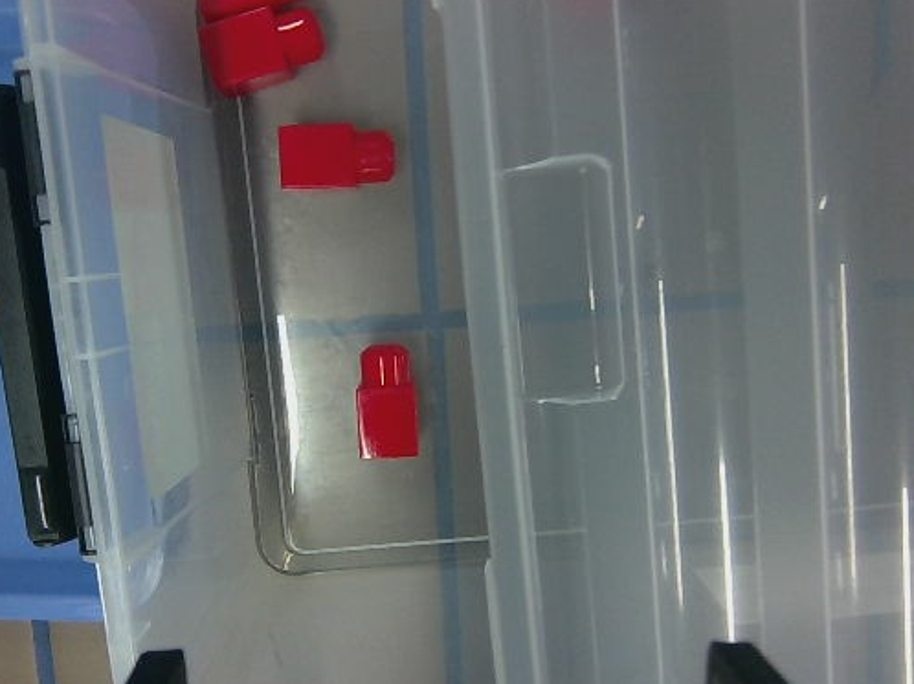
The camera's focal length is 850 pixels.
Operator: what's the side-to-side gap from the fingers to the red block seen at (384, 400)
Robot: Left by 10 millimeters.
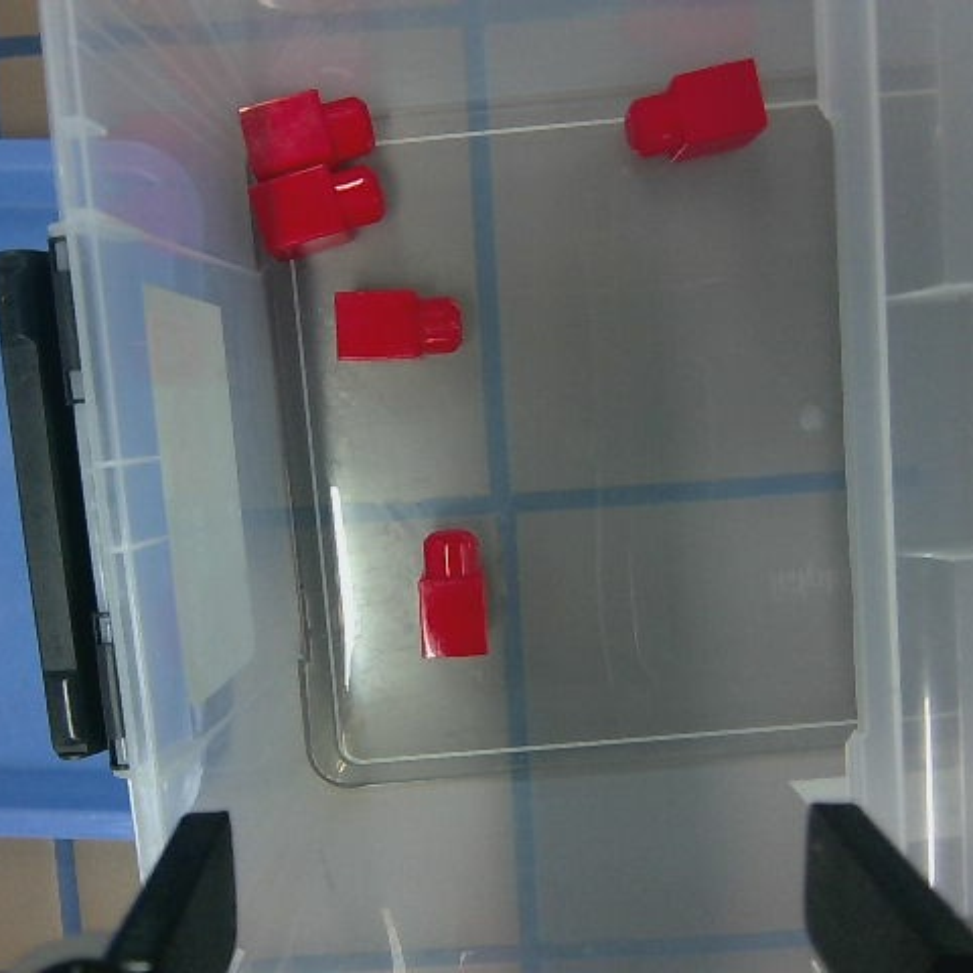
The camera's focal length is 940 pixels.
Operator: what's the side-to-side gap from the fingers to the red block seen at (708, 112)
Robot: Right by 106 millimeters.
